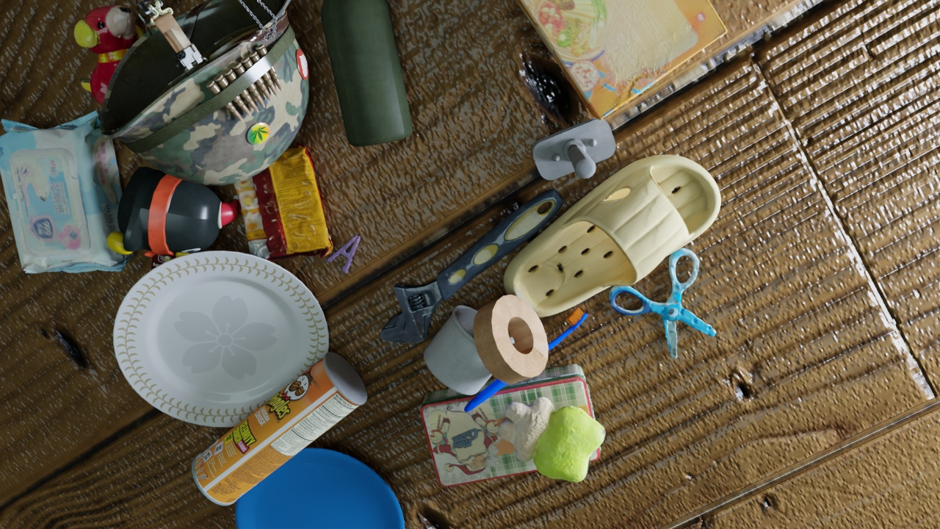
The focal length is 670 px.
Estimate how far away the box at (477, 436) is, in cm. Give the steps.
Edges: (428, 442), (593, 409)
True size across the view ≈ 20.6 cm
Size in pixels = √((593 − 428)² + (442 − 409)²) = 168 px
Distance from the camera = focal length × true size / size in pixels = 670 × 20.6 / 168 = 82.2 cm
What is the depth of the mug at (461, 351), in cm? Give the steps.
Edges: (459, 305), (459, 393)
True size across the view ≈ 10.3 cm
Size in pixels = 393 − 305 = 88 px
Distance from the camera = focal length × true size / size in pixels = 670 × 10.3 / 88 = 78.4 cm
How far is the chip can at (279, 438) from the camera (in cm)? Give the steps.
Edges: (199, 490), (355, 371)
True size across the view ≈ 23.9 cm
Size in pixels = √((355 − 199)² + (490 − 371)²) = 196 px
Distance from the camera = focal length × true size / size in pixels = 670 × 23.9 / 196 = 81.7 cm
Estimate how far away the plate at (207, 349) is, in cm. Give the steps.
Edges: (112, 338), (328, 338)
True size across the view ≈ 25.9 cm
Size in pixels = 328 − 112 = 216 px
Distance from the camera = focal length × true size / size in pixels = 670 × 25.9 / 216 = 80.3 cm
